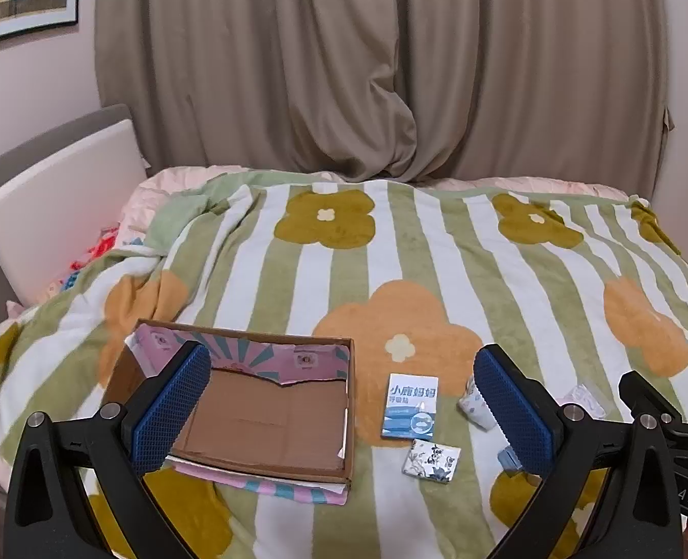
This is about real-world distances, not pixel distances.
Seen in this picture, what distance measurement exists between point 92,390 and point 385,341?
19.15 inches

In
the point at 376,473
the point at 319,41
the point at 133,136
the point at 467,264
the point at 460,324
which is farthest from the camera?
the point at 133,136

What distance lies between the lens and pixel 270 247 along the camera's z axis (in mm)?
661

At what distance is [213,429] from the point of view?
1.208 ft

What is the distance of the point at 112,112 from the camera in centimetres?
78.6

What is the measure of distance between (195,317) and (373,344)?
1.064 ft

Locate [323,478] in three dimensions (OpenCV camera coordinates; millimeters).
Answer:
(-19, 186, 249)

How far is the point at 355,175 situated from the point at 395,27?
1.590 ft

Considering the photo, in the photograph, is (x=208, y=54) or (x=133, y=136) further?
(x=133, y=136)

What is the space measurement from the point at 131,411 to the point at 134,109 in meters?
1.313

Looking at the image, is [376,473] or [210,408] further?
[210,408]

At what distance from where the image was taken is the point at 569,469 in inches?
1.83

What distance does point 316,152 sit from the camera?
968mm

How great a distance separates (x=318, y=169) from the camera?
1.022 meters

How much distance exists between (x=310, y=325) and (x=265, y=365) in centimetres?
13.8

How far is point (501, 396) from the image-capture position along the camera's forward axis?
86 mm

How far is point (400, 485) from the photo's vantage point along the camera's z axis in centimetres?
31.1

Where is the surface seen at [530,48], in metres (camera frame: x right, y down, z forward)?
(0.625, -0.750, 0.682)

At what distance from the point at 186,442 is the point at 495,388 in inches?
16.37

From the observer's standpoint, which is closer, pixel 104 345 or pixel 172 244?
pixel 104 345

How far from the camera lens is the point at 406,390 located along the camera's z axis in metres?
0.383

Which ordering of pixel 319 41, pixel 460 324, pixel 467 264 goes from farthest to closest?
pixel 319 41 → pixel 467 264 → pixel 460 324

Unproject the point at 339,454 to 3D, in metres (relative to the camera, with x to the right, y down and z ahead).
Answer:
(-0.004, 0.177, 0.281)
